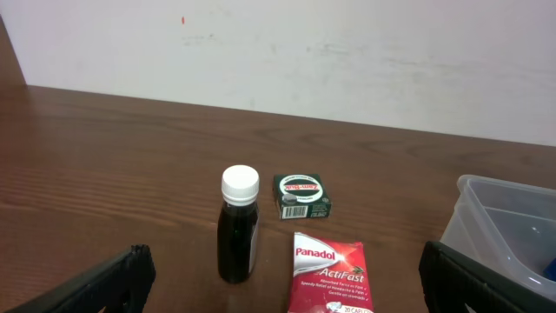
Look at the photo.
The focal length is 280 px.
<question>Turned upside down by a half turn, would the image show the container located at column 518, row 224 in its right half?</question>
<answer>No</answer>
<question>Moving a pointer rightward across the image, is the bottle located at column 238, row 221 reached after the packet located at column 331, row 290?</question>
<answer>No</answer>
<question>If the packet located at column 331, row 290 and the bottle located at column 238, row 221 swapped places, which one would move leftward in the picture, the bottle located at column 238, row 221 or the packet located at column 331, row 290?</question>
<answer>The packet</answer>
